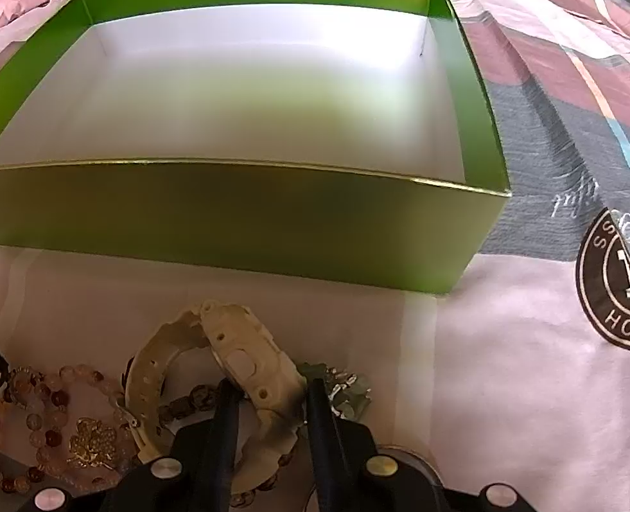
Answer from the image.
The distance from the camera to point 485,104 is 13.5 centimetres.
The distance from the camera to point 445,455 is 13.9 centimetres.
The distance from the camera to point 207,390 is 14.7 centimetres.
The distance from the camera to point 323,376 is 15.0 centimetres.
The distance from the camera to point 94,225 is 15.8 centimetres.
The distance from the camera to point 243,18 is 25.6 centimetres.
